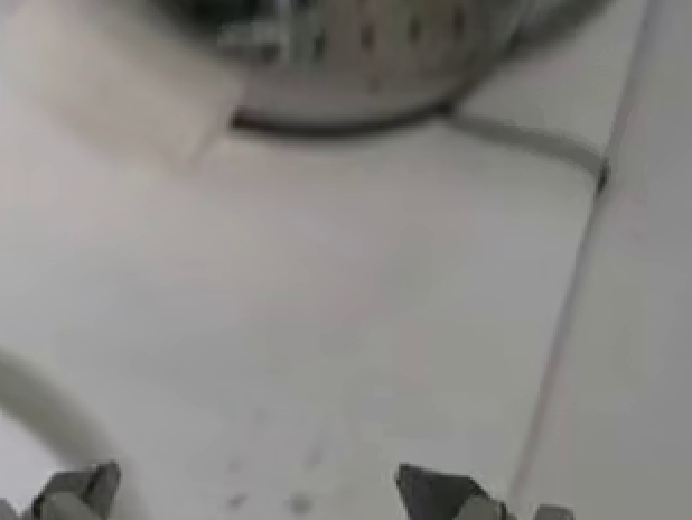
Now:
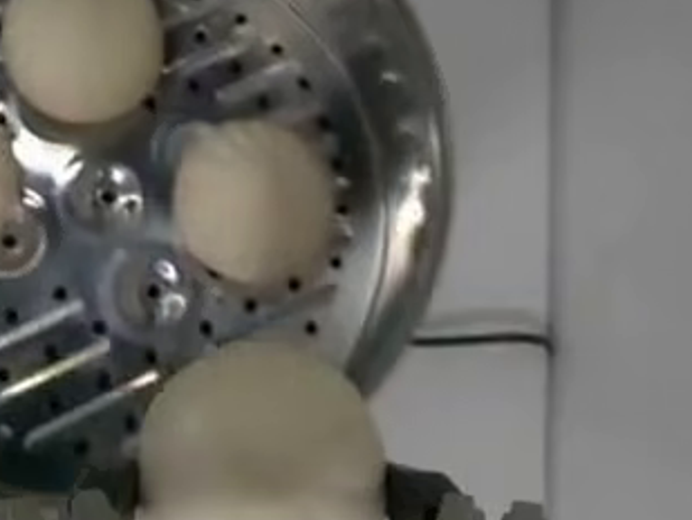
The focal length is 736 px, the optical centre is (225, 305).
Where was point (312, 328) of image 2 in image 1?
[462, 21]
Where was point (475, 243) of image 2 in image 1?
[560, 62]
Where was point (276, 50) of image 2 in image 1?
out of view
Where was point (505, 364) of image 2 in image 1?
[556, 184]
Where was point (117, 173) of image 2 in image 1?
out of view
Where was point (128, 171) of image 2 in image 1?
out of view
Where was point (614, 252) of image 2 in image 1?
out of view
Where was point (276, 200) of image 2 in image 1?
out of view
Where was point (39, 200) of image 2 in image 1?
out of view
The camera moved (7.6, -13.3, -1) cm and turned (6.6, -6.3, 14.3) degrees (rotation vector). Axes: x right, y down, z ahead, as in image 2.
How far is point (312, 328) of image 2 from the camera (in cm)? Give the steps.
Same point in image 1: (462, 21)
Lens distortion: small
Corrected for the turn = (462, 21) rotated by (-6.6, 6.3, -14.3) degrees = (474, 47)
Parallax in y = 47 − 328 = -281 px
Pixels from centre = 47 − 305 = -258 px
Depth = (focal length × move down − pixels from centre × move ahead) / parallax = (736 × (-13.3) − (-258) × (-1)) / (-281) = (-9788.8 − 258) / (-281) = -10046.8 / (-281) = 35.8 cm
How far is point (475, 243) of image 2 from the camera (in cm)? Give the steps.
Same point in image 1: (560, 62)
Lens distortion: small
Corrected for the turn = (560, 62) rotated by (-6.6, 6.3, -14.3) degrees = (584, 57)
Parallax in y = 57 − 243 = -186 px
Pixels from centre = 57 − 305 = -248 px
Depth = (focal length × move down − pixels from centre × move ahead) / parallax = (736 × (-13.3) − (-248) × (-1)) / (-186) = (-9788.8 − 248) / (-186) = -10036.8 / (-186) = 54.0 cm
